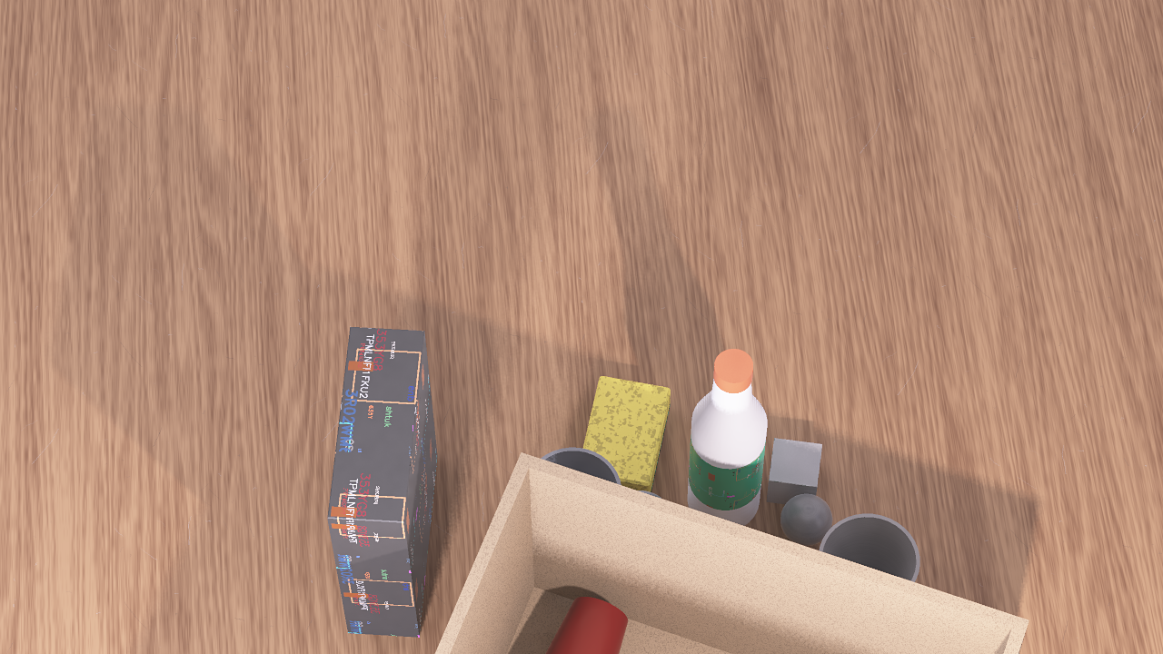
quick q: the sponge @ [629, 428] under 1.3 m from the cam?
No.
what depth is the surface at [682, 616] at
Give it in metres. A rough figure will do.
2.4 m.
Estimate depth: the ball @ [806, 520]. Give it in metres. A rough figure will do.
2.5 m.
For the log: distance between the box @ [383, 481] and the ball @ [806, 520]? Give it in metres. A rough figure will do.
0.4 m.
what depth is the box @ [383, 481] at
Give it in metres. A rough figure will do.
2.3 m.
Please report the distance between the lens and the surface at [705, 500]. Give it in metres. A rough figure will do.
2.5 m.
what depth is the surface at [486, 316] at
Give it in metres. A rough figure will do.
2.6 m.
Not the pixel distance, the real one: how far is the sponge @ [629, 428] from the surface at [976, 536]? Give it in metres. A rough figure will do.
0.3 m.
